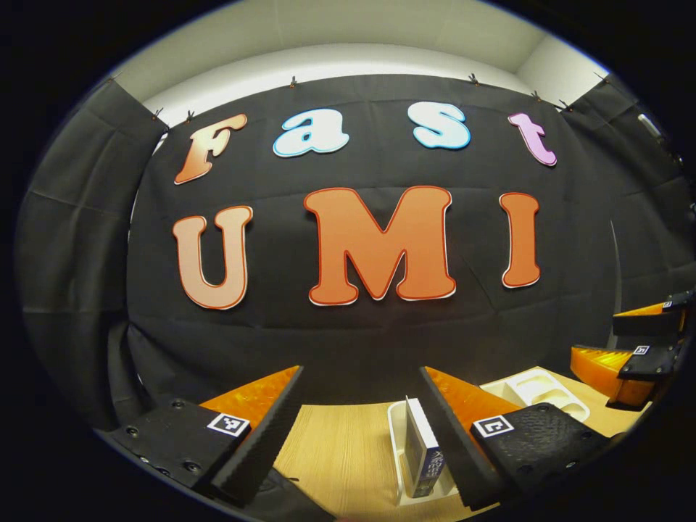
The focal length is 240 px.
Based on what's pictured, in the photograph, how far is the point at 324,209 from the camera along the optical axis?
1.851ft

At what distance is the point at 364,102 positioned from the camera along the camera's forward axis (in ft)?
1.900

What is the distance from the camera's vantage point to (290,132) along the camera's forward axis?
0.586 m

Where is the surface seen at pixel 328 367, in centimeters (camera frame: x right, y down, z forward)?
(-5.6, 33.3, 57.9)

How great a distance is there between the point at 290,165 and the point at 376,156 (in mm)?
237

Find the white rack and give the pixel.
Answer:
[396, 442]

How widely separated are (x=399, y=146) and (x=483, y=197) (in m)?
0.285

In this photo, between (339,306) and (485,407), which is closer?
(485,407)

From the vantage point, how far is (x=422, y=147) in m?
0.555

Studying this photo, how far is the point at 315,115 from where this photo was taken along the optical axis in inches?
23.02

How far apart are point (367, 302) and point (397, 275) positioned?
0.347ft

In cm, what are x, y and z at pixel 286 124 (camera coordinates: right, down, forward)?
(-20.0, -48.7, 59.3)

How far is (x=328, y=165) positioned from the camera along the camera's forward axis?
1.874 ft

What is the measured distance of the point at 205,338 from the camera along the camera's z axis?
59.8cm

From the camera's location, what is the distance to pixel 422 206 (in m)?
0.549

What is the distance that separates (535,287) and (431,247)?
38.0 centimetres

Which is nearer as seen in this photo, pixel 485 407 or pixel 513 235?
pixel 485 407

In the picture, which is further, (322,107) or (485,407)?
(322,107)
